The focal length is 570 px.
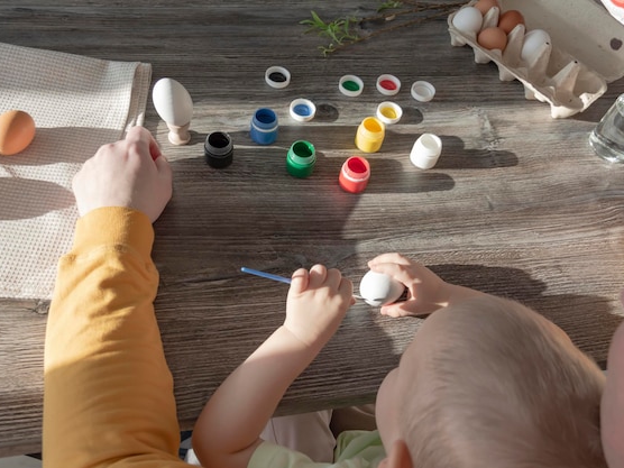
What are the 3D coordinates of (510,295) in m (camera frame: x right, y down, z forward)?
(0.27, 0.09, 0.78)

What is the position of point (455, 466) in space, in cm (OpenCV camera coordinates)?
(12, 19, 46)

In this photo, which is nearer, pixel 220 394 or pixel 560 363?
pixel 560 363

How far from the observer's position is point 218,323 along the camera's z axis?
2.29ft

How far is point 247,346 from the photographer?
0.69m

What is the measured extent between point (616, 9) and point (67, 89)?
940mm

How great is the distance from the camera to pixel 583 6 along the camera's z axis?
1.07 metres

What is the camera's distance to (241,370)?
65 centimetres

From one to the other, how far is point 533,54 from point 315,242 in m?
0.55

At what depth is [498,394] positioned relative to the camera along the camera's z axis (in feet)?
1.56

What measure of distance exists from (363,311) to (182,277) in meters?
0.24

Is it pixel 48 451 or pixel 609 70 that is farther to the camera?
pixel 609 70

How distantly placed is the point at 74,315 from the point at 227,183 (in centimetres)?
28

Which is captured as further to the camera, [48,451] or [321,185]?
[321,185]

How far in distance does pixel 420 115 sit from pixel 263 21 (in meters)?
0.33

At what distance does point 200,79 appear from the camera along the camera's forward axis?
92 cm

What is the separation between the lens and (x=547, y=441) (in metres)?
0.45

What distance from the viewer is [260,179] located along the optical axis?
2.75 ft

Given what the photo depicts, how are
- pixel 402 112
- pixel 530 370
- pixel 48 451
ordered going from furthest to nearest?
pixel 402 112 → pixel 48 451 → pixel 530 370

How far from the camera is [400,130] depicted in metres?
0.94

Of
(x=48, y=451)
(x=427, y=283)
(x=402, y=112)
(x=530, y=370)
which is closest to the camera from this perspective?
(x=530, y=370)

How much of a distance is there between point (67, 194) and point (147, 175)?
0.38 ft

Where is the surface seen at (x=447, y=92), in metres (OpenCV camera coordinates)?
(0.24, -0.25, 1.00)
